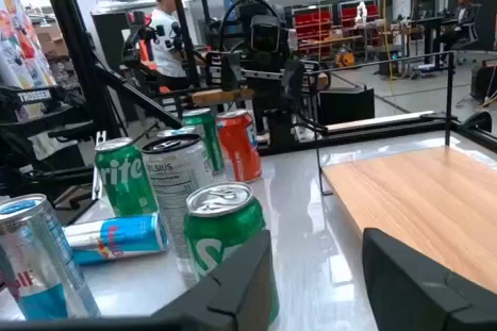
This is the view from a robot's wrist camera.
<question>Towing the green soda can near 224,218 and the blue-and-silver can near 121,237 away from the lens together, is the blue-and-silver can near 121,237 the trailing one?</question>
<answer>no</answer>
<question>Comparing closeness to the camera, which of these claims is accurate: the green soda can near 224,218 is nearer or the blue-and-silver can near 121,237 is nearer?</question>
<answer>the green soda can is nearer</answer>
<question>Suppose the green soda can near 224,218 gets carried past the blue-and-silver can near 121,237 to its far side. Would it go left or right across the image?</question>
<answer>left</answer>
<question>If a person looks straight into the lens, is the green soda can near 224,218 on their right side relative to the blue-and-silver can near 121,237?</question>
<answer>no</answer>
